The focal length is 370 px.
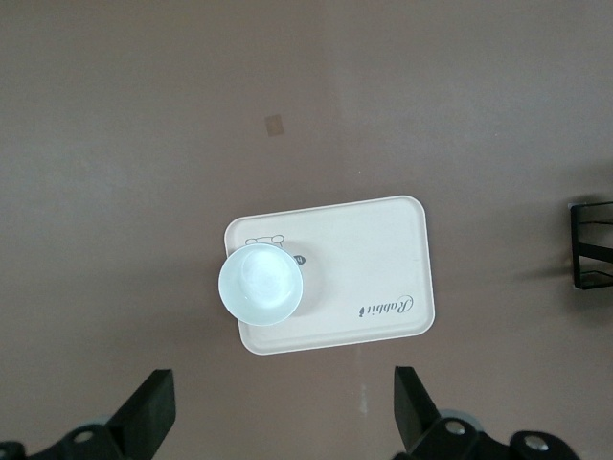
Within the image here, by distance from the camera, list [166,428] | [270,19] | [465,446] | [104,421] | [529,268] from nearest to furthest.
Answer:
1. [465,446]
2. [166,428]
3. [270,19]
4. [529,268]
5. [104,421]

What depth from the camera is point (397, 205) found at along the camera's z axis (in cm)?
56.3

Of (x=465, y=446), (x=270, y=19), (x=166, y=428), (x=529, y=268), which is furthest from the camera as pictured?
(x=529, y=268)

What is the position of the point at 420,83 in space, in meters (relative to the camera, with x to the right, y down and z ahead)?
(0.163, -0.221, 0.544)

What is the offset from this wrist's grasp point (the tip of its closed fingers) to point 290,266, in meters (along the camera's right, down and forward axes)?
(-0.017, -0.015, 0.380)

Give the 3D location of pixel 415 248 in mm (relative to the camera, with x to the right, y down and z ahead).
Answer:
(162, 22, 571)

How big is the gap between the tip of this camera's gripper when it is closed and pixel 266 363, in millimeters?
462

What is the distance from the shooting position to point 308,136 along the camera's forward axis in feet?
1.822

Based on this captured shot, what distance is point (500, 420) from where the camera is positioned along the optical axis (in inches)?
23.77

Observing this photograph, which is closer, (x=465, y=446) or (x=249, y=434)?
(x=465, y=446)

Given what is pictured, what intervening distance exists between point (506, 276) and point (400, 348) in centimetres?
19.9

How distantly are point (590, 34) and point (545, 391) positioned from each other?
21.53 inches

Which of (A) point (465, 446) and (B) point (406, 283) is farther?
(B) point (406, 283)

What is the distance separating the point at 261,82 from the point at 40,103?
0.336 m

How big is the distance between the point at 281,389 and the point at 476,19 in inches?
25.07

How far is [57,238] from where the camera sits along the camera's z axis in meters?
0.579

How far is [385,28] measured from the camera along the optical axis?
1.757 feet

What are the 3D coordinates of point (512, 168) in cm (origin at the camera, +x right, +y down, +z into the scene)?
(30.7, -10.0, 55.7)

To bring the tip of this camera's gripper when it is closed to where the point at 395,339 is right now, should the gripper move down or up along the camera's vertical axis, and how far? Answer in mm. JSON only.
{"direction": "down", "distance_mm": 106}

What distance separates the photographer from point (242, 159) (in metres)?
0.561

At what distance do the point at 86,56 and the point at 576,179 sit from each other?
2.483 feet

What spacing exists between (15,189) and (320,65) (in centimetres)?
50.5

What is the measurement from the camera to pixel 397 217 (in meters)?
0.565

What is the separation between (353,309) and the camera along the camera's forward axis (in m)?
0.584

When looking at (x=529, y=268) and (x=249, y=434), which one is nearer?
(x=529, y=268)

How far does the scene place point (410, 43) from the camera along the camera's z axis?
1.763 feet

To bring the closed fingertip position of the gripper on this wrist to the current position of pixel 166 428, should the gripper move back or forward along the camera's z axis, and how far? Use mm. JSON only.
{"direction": "back", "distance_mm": 25}
